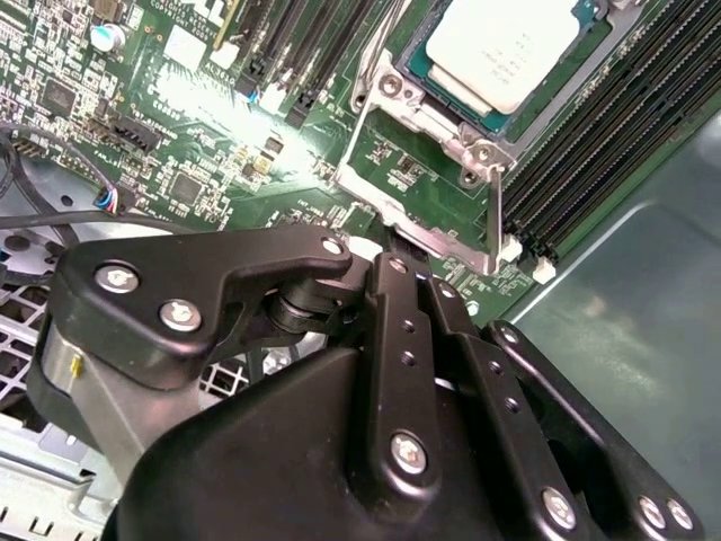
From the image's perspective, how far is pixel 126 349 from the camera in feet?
0.216

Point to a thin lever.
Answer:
(496, 215)

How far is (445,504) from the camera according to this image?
66mm

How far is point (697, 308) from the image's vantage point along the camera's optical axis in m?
0.146

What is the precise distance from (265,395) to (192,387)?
0.013 metres

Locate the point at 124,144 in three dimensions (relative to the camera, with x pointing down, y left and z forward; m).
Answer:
(-0.052, 0.099, 0.187)

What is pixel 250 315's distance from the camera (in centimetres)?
10.2

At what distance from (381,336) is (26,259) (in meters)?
0.220

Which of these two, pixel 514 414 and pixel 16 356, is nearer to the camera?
pixel 514 414

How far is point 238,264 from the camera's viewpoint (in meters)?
0.090

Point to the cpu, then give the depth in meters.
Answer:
[501,51], 0.158 meters

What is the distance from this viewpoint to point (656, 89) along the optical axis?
0.559 ft

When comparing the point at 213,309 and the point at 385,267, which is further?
the point at 385,267

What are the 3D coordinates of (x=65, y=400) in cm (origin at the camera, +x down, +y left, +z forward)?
(2.3, 5.0, 7.6)

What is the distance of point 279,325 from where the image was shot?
11.3 cm

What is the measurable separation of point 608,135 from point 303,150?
124 millimetres

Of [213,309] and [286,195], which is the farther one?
[286,195]

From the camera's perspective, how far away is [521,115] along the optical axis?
177mm

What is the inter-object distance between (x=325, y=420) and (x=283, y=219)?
0.144 meters
